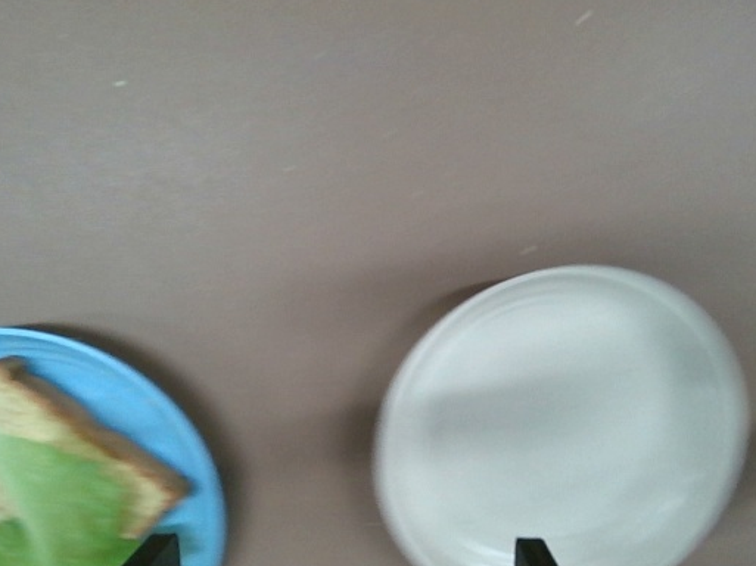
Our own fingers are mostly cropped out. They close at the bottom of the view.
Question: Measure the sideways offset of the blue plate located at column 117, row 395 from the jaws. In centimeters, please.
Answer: Left 12.7 cm.

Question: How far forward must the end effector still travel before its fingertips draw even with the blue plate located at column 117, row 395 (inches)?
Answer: Approximately 5.1 in.

